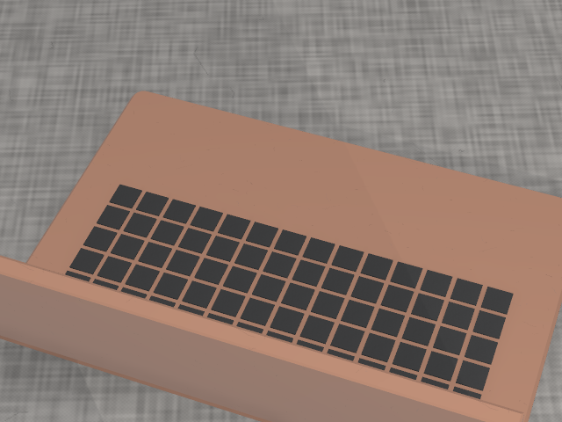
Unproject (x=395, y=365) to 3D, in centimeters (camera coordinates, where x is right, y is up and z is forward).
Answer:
(6.7, -8.9, 72.8)

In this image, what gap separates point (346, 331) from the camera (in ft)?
2.44

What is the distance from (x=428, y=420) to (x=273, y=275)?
0.813 ft

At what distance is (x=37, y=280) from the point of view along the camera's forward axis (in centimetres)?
54.5

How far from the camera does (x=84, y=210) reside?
80.8 centimetres

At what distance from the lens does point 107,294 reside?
538 mm

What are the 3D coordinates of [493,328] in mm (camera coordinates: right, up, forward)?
(126, -69, 742)

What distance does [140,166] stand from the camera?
833 mm

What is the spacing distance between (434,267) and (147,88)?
258 millimetres

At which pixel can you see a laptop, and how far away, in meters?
(292,274), 0.772 meters

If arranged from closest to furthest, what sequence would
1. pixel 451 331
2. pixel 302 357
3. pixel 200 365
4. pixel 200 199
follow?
pixel 302 357
pixel 200 365
pixel 451 331
pixel 200 199

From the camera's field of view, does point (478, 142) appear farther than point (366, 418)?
Yes

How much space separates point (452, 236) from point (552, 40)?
0.22 meters

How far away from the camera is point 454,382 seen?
2.360ft

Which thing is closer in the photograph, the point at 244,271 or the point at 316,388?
the point at 316,388

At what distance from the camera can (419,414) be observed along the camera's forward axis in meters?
0.53

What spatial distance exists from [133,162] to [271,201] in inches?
3.92

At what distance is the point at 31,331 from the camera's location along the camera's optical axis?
27.09 inches
